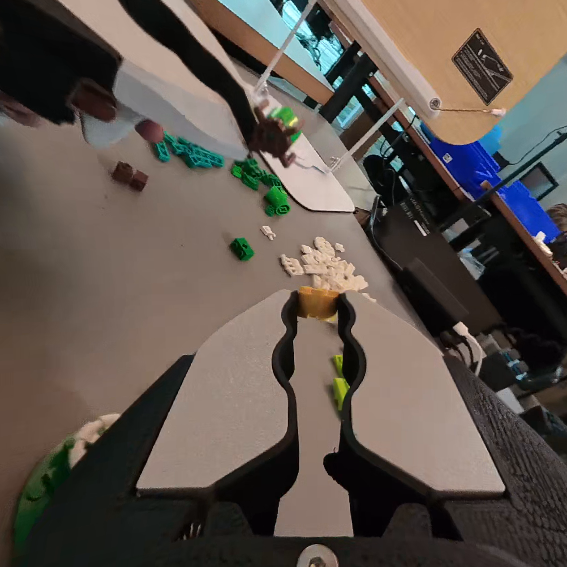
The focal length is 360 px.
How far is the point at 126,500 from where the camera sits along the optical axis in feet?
0.203

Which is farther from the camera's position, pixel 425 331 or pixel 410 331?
pixel 425 331

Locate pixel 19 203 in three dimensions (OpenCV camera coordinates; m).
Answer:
(-0.129, -0.038, 0.201)

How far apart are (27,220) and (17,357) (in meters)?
0.077

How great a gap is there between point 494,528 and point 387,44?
0.452 meters

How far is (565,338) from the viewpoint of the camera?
133.9 cm

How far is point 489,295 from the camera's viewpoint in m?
1.706

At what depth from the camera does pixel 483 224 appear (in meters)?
1.556

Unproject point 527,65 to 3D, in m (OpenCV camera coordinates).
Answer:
(0.285, -0.248, 0.413)

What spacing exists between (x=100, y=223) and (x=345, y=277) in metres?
0.234

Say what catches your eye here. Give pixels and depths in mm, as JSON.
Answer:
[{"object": "green baseplate", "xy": [39, 487], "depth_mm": 127}, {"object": "worktop", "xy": [30, 283], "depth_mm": 178}, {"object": "round yellow brick", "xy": [316, 303], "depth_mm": 133}, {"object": "single green brick", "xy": [241, 248], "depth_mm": 287}]

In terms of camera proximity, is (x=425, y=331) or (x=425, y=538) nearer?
(x=425, y=538)

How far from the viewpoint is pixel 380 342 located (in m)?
0.096

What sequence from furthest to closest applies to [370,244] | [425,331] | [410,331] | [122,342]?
[370,244]
[425,331]
[122,342]
[410,331]

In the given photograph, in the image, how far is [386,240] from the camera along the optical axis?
1.958ft

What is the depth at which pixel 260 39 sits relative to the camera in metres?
0.590

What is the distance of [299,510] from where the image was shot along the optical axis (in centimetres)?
18.5

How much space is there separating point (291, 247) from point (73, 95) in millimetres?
223
